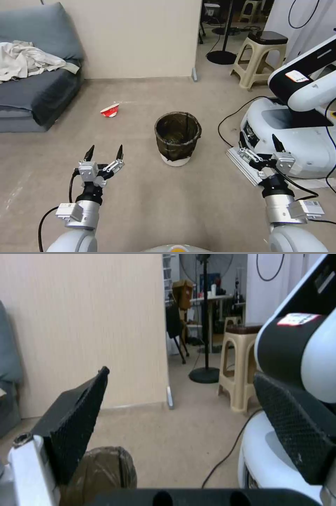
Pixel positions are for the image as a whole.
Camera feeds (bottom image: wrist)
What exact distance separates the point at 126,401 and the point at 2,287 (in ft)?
3.31

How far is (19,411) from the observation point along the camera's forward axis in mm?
1293

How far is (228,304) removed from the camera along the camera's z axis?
4.23 meters

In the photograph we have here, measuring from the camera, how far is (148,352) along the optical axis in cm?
132.1

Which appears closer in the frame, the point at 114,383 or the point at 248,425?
the point at 248,425

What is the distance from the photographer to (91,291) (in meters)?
1.20

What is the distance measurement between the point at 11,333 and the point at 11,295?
0.19 metres

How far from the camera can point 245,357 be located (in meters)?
1.15

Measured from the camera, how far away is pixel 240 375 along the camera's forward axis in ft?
3.85

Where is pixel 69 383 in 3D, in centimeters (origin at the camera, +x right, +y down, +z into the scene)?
(-76.5, 2.5, 130.4)

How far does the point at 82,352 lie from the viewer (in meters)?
1.27

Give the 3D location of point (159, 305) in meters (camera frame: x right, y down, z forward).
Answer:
(-0.074, -0.414, 1.263)

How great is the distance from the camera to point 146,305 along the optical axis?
4.117 ft

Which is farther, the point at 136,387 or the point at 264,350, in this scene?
the point at 136,387

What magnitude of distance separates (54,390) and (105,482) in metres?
1.06

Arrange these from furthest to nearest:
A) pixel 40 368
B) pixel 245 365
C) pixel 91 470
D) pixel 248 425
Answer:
1. pixel 40 368
2. pixel 245 365
3. pixel 248 425
4. pixel 91 470

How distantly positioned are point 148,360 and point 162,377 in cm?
15.1
